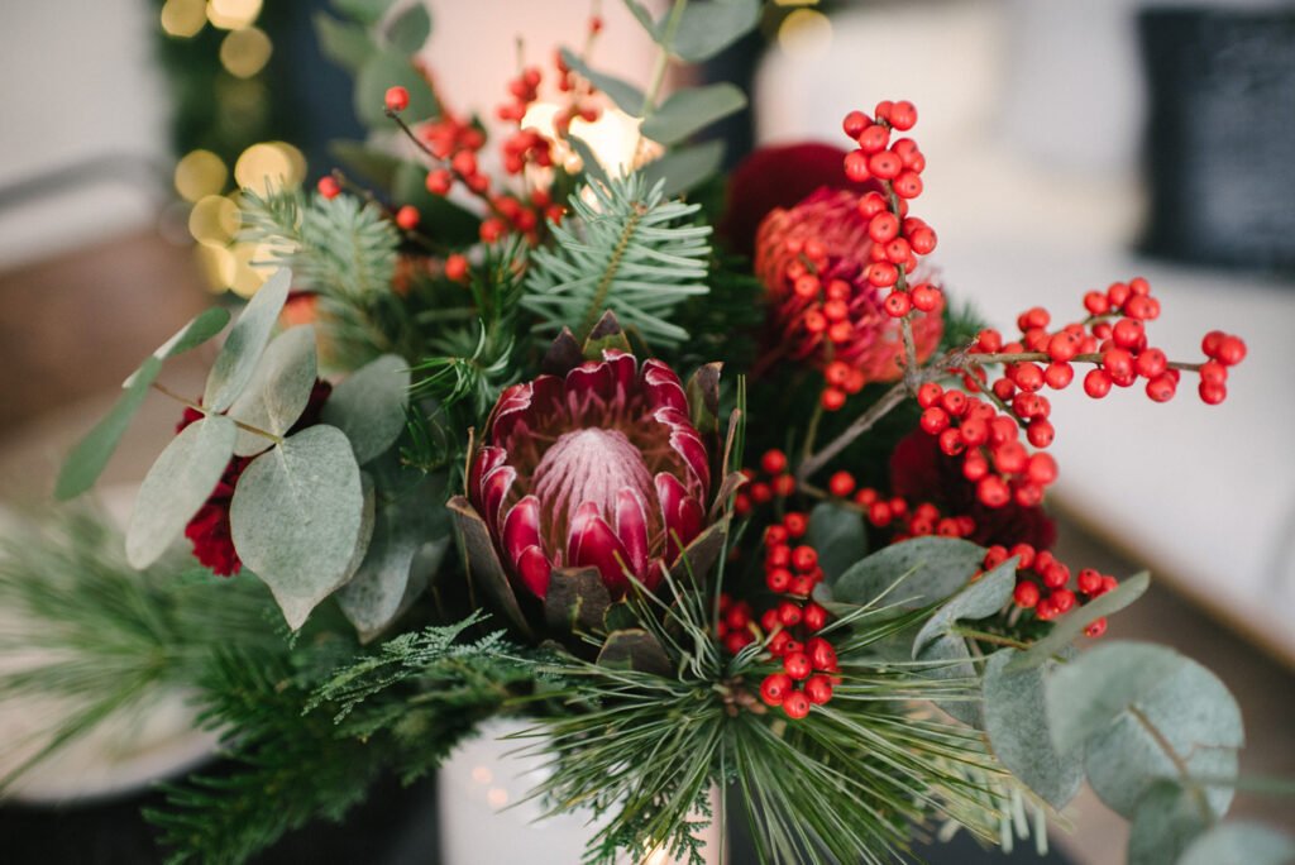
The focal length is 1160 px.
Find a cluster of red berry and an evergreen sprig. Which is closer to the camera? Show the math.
Cluster of red berry: at (893, 204), depth: about 31.8 cm
Evergreen sprig: at (621, 262), depth: about 35.6 cm
Depths: 31.8 < 35.6
Answer: cluster of red berry
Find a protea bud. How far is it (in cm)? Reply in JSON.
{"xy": [592, 474], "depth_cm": 33.0}
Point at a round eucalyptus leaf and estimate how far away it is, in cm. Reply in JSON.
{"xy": [300, 519], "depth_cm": 30.7}
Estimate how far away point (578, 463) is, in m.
0.332
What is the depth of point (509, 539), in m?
0.320
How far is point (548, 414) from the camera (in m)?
0.361
